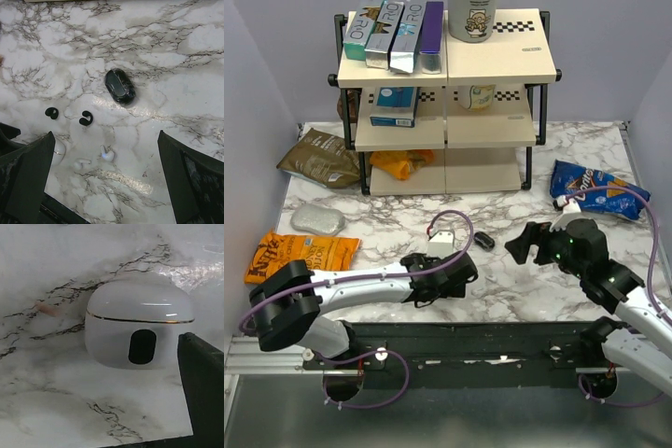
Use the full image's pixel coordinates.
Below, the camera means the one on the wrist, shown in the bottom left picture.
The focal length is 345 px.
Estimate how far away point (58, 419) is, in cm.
19.9
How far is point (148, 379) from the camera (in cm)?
19.6
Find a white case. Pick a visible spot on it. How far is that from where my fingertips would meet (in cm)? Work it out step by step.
Where the fingertips would meet: pixel (83, 341), depth: about 14.9 cm
White case: pixel (138, 322), depth: about 16.2 cm
Ahead = object depth - fingertip depth = 16.2 - 14.9 = 1.3 cm
Right of the fingertips: about 2.5 cm
Down from the fingertips: about -0.7 cm
Straight-line distance = sqrt(ahead^2 + right^2 + down^2) = sqrt(1.3^2 + 2.5^2 + (-0.7)^2) = 2.9 cm
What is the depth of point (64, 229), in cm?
16.9
